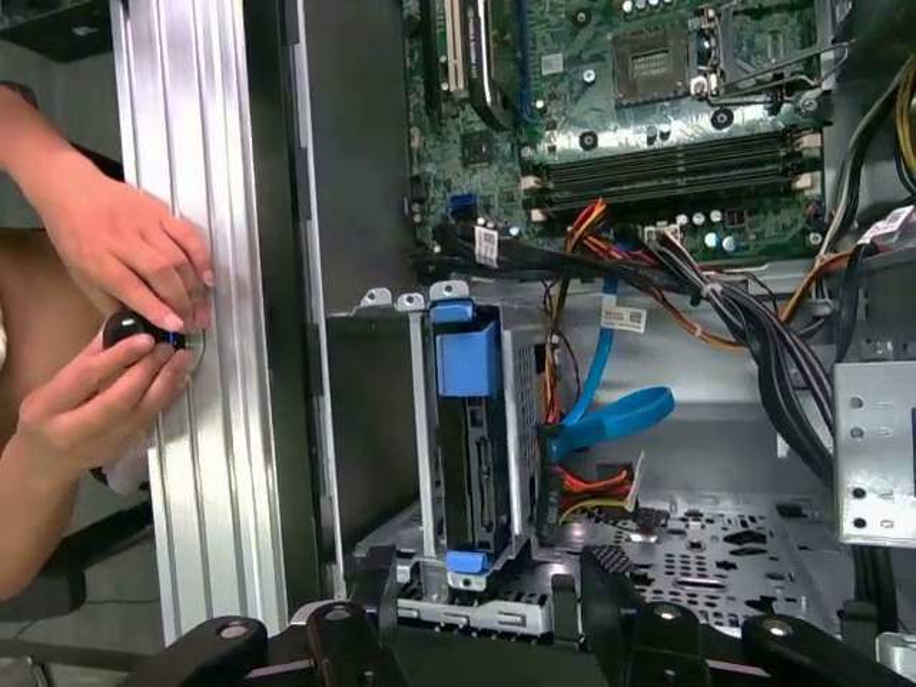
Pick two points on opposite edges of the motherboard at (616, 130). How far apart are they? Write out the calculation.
True span: about 24.1 cm
Edge pixels: (410, 130), (820, 130)
Span in pixels = 820 - 410 = 410 px
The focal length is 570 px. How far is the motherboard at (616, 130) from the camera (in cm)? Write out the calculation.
Distance = focal length * true span / span in pixels = 570 * 24.1 / 410 = 33.5 cm
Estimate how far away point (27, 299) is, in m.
0.63
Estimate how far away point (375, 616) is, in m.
0.11
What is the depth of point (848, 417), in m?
0.18
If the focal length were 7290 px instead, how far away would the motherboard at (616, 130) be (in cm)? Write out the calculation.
Distance = focal length * true span / span in pixels = 7290 * 24.1 / 410 = 428.5 cm
